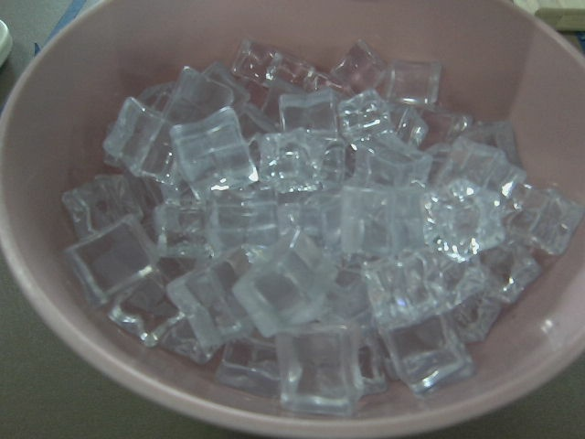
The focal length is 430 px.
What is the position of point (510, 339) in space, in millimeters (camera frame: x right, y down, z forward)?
(69, 37, 135)

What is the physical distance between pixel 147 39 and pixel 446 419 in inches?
7.05

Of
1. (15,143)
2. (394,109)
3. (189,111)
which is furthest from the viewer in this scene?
(394,109)

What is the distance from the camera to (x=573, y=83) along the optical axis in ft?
0.519

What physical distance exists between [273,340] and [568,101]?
0.462 ft

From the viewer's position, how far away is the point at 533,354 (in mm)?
112

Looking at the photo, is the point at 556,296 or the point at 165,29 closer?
the point at 556,296

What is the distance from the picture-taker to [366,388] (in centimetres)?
13.7

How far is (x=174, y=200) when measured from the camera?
0.509 ft

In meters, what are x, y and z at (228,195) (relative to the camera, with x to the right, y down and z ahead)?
(-0.023, -0.010, 0.152)

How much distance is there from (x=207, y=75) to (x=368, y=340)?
0.123 m

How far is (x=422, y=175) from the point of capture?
16.5 cm

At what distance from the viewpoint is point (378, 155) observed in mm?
172

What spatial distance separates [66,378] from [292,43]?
7.41 inches

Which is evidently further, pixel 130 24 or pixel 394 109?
pixel 394 109

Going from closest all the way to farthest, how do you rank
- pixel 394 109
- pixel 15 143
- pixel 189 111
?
pixel 15 143 → pixel 189 111 → pixel 394 109

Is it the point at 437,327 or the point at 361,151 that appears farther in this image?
the point at 361,151

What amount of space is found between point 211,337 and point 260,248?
3.3 centimetres

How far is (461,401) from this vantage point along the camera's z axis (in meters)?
0.094

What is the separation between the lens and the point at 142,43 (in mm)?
181

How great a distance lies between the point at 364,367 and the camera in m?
0.139

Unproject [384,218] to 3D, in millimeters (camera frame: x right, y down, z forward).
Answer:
(31, -1, 145)

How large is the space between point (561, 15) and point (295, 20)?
23.9 cm
